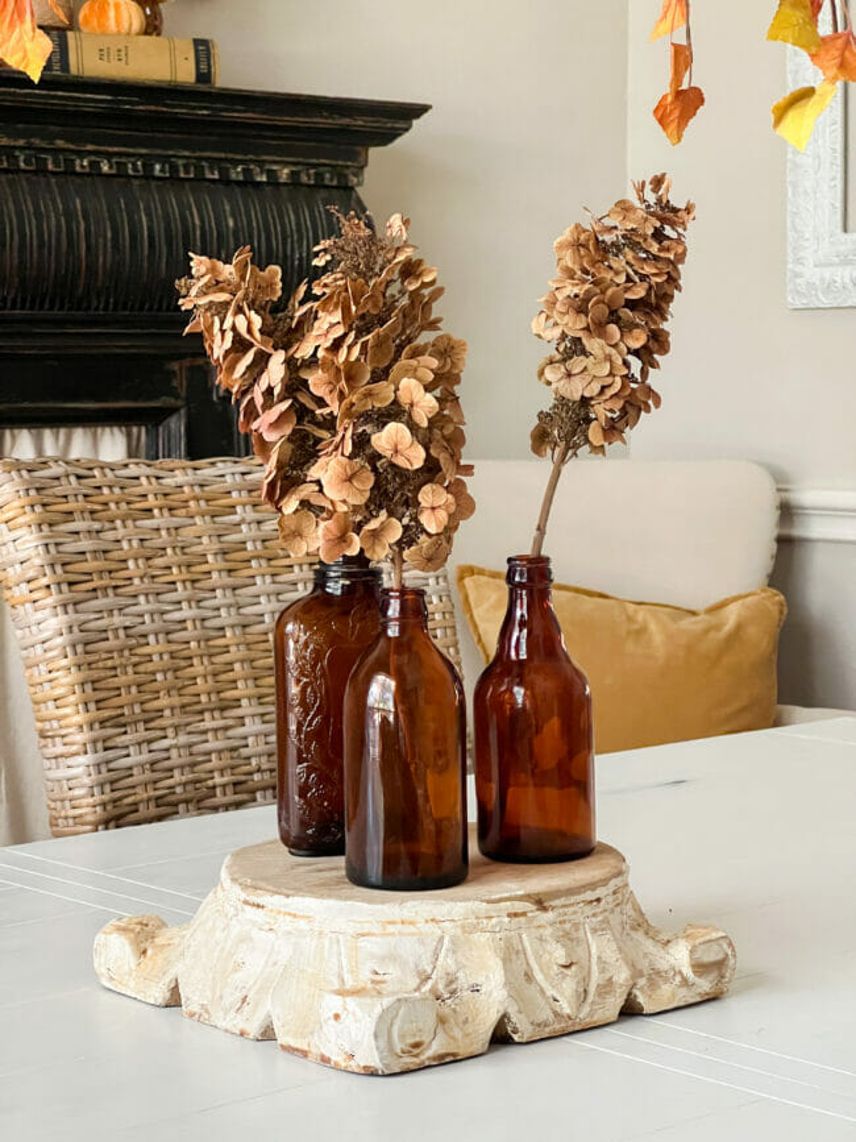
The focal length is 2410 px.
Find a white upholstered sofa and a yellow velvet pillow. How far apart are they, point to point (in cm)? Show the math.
White upholstered sofa: at (631, 534), depth: about 320.6 cm
Yellow velvet pillow: at (653, 659), depth: about 299.9 cm
Offset in the image plane: about 15.9 cm
Depth offset = 320.6 - 299.9 = 20.7 cm
Total distance = sqrt(offset in the image plane^2 + depth offset^2) = sqrt(15.9^2 + 20.7^2) = 26.1 cm
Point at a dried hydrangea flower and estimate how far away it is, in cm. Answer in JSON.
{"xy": [607, 327], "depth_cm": 153.4}
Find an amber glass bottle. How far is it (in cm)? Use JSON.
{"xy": [534, 733], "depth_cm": 157.7}
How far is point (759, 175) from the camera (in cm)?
349.0
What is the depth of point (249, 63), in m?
3.264
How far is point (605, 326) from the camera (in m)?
1.537
